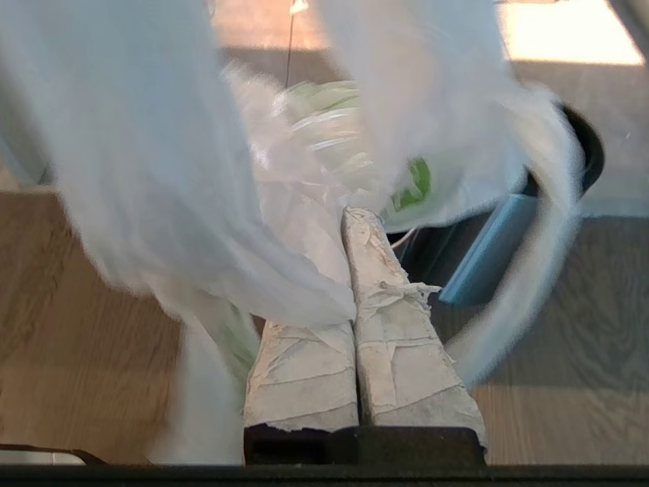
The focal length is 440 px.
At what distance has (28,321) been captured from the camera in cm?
73.2

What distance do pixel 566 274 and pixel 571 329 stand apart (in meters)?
0.112

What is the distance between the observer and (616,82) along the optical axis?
1.205 m

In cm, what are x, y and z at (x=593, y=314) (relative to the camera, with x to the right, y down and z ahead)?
(49.9, 13.2, 83.5)

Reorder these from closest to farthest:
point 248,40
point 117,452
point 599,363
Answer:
point 117,452
point 599,363
point 248,40

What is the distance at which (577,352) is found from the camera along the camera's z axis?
793 millimetres

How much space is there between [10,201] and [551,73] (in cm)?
135.7

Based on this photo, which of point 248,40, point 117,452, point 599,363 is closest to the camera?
point 117,452

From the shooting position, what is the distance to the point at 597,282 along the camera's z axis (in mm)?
873

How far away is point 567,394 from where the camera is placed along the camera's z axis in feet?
2.466

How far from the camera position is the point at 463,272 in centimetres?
73.5

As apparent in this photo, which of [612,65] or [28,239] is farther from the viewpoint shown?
[612,65]

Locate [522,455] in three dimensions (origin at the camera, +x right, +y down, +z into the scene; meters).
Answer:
(0.311, 0.336, 0.704)

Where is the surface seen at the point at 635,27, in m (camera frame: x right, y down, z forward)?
(0.934, -0.650, 1.363)

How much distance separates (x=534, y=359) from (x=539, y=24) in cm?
106.8

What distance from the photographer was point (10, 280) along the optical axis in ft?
2.529

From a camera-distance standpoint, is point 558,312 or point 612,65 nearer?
point 558,312

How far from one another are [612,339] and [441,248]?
1.257 feet

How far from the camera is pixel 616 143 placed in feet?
3.522

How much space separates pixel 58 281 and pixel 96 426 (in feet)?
0.931

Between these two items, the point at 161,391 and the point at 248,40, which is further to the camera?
the point at 248,40

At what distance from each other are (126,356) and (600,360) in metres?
0.821

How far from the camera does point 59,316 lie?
741 millimetres
